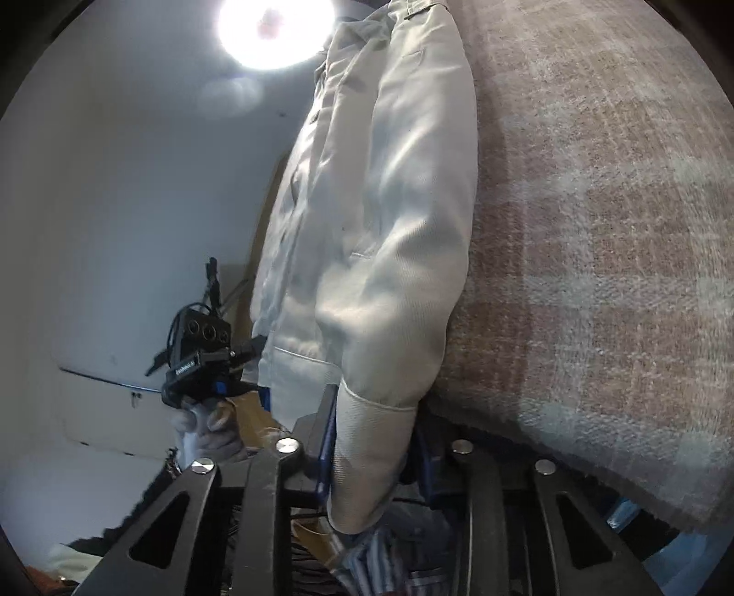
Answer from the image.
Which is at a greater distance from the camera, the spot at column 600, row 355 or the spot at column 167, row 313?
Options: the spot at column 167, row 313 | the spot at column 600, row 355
the spot at column 167, row 313
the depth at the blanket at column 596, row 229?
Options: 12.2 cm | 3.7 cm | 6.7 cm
6.7 cm
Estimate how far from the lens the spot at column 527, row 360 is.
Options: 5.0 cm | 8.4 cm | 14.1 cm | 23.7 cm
8.4 cm
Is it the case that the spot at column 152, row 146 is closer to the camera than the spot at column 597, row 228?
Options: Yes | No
No
